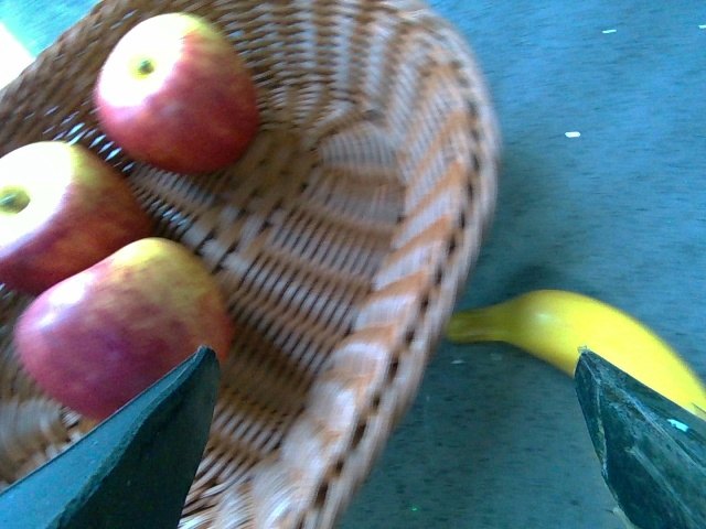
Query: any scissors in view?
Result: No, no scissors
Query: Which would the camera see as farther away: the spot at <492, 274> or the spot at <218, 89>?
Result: spot at <492, 274>
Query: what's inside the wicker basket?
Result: Three apples are in the basket.
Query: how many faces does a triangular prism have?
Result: 5 faces
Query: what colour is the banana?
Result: The banana is yellow.
